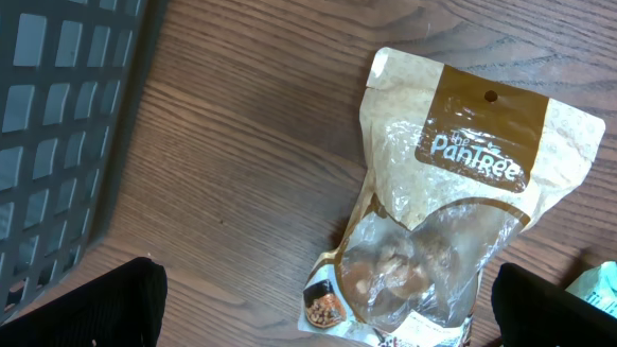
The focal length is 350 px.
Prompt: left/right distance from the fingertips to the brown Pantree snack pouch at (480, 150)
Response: That's 96 mm right.

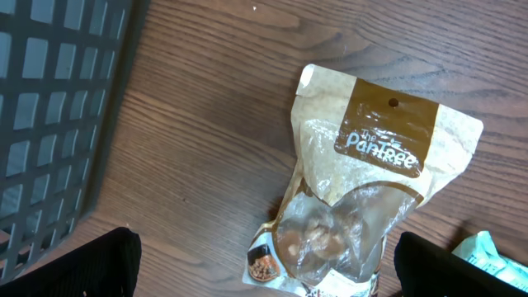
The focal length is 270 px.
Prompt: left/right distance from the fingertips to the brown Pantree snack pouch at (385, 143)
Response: That's 96 mm right.

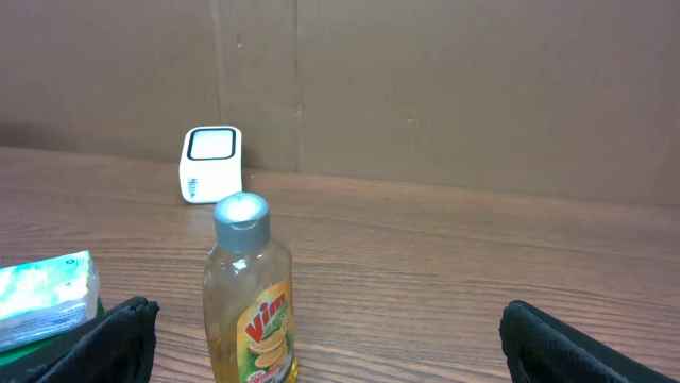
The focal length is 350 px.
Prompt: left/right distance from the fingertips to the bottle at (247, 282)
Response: That's 52 mm left.

